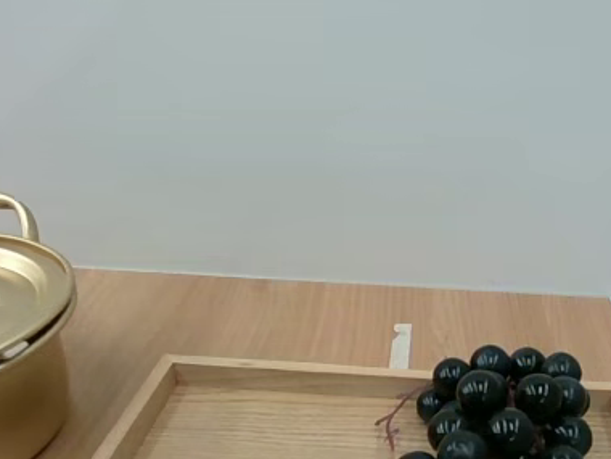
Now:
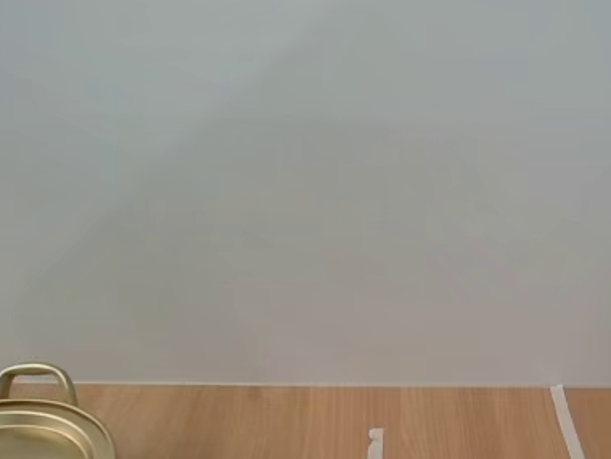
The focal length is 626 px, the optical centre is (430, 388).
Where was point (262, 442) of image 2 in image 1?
[265, 329]
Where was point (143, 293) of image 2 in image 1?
[136, 147]
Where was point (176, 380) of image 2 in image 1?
[169, 268]
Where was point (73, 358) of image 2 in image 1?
[51, 232]
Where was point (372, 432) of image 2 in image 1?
[397, 326]
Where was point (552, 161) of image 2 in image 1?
out of view
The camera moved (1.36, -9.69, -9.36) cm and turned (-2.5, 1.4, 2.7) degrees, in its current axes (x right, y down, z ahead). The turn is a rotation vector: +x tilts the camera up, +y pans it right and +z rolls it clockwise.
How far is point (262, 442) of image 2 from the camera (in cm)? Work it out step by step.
Same point in image 1: (265, 329)
Lens distortion: small
Corrected for the turn = (265, 329) rotated by (2.5, -1.4, -2.7) degrees = (244, 309)
Disparity in y = 309 - 442 = -133 px
Pixels from centre = 309 - 388 = -79 px
Depth = (focal length · move down - pixels from centre · move ahead) / disparity = (626 · (-9.69) - (-79) · (-9.36)) / (-133) = (-6065.94 - 739.44) / (-133) = -6805.38 / (-133) = 51.2 cm
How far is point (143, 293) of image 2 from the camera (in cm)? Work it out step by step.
Same point in image 1: (136, 147)
Lens distortion: small
Corrected for the turn = (136, 147) rotated by (2.5, -1.4, -2.7) degrees = (100, 127)
Disparity in y = 127 - 293 = -166 px
Pixels from centre = 127 - 388 = -261 px
Depth = (focal length · move down - pixels from centre · move ahead) / disparity = (626 · (-9.69) - (-261) · (-9.36)) / (-166) = (-6065.94 - 2442.96) / (-166) = -8508.9 / (-166) = 51.3 cm
